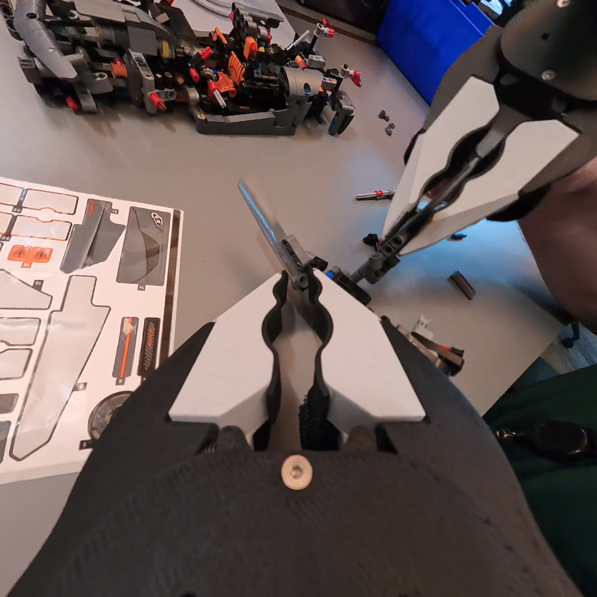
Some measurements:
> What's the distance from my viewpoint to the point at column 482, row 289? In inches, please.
Looking through the camera, the point at column 482, row 289 is about 11.3 in away.
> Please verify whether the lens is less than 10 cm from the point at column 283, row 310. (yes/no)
no
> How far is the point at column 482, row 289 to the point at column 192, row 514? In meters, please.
The Euclidean distance from the point at column 482, row 289 to the point at column 192, row 514 measures 0.336 m.
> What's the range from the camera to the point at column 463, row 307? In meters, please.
The range from the camera to the point at column 463, row 307 is 0.259 m.
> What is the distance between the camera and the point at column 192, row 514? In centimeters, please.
The distance from the camera to the point at column 192, row 514 is 4.4 cm.
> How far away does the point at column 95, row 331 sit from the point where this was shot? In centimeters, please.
The camera sees the point at column 95, row 331 at a depth of 12.8 cm.
